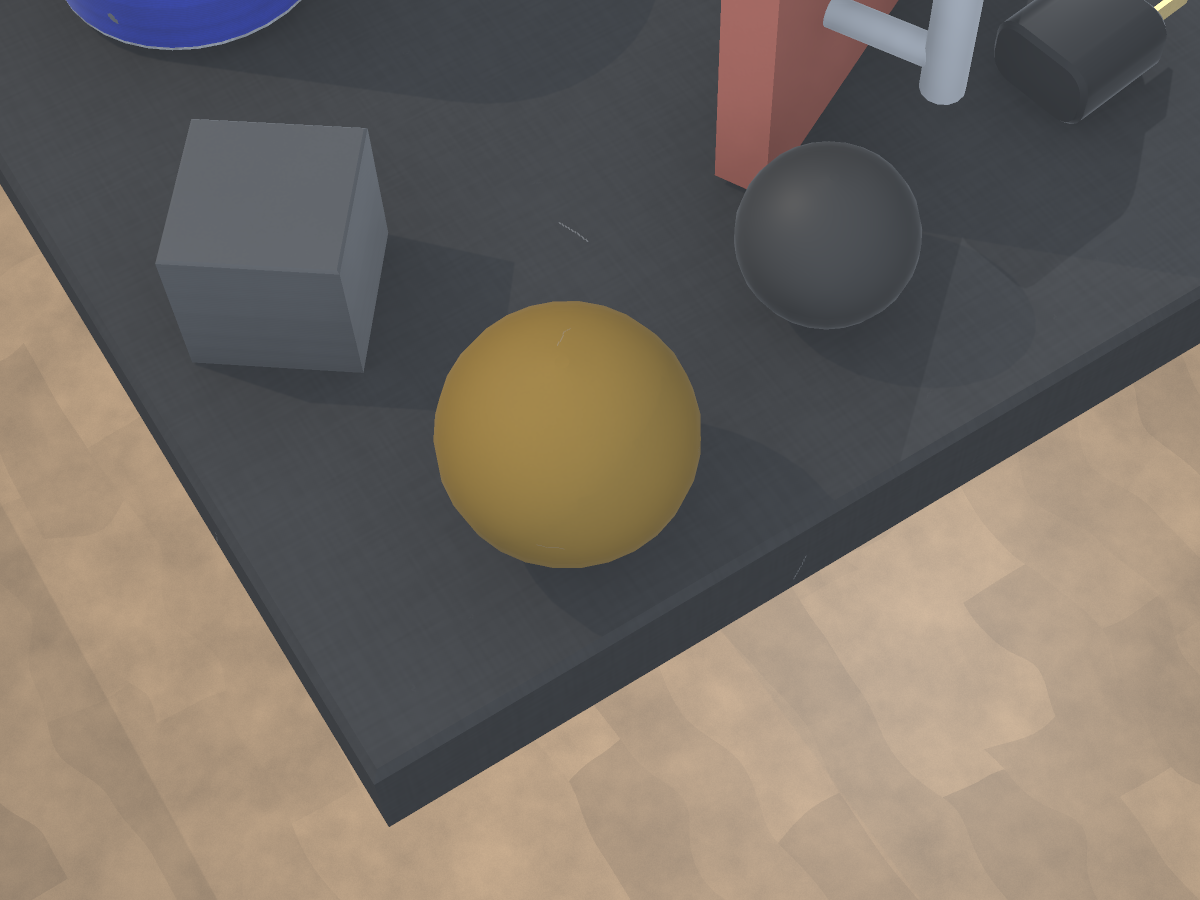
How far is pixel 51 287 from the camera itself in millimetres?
1578

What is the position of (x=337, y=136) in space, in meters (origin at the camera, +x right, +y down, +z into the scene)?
(-0.059, -0.071, 0.447)

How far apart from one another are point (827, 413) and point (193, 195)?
15.1 cm

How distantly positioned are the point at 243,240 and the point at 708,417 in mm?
112

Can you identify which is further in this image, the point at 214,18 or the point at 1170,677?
the point at 1170,677

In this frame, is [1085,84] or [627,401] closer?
[627,401]

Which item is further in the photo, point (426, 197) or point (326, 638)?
point (426, 197)

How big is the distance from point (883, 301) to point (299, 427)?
137mm

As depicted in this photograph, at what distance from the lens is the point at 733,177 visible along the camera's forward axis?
1.583 ft

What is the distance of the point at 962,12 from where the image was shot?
1.420ft

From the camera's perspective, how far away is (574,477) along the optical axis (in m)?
0.39

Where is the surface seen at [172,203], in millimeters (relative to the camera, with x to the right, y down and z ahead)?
(-95, -55, 438)

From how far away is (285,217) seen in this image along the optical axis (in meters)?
0.44

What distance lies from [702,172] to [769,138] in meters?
0.03

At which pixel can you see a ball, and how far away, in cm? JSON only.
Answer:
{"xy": [567, 434], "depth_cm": 39.1}

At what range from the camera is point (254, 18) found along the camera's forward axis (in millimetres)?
508

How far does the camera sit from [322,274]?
1.406ft

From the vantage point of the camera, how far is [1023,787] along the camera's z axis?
1345 mm
